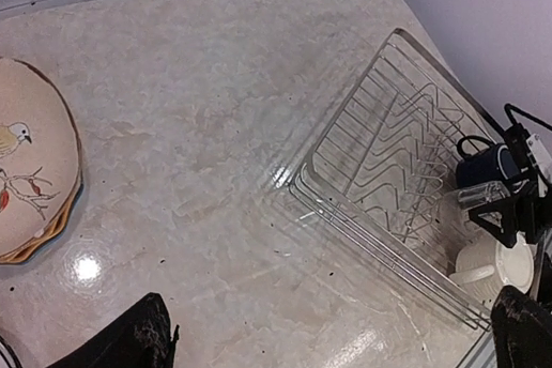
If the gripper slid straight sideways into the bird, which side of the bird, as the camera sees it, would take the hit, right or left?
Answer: right
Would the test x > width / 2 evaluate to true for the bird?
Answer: no
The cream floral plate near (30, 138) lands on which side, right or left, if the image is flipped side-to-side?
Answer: right
